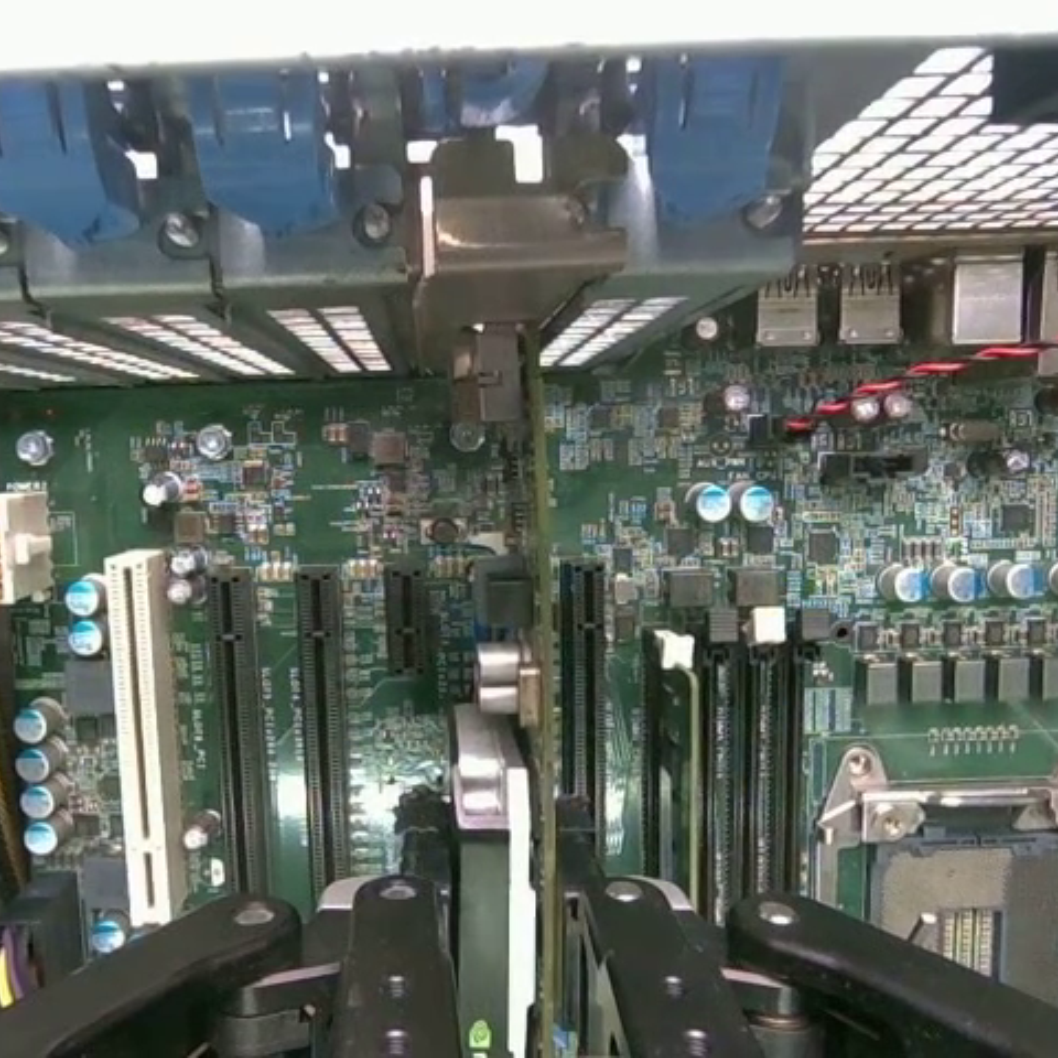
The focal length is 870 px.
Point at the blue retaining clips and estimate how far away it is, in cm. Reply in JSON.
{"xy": [263, 146], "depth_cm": 7.9}
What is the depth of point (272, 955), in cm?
9.6
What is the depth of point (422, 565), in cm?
20.4
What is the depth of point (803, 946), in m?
0.094
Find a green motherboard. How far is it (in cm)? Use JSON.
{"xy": [294, 505], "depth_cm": 20.3}
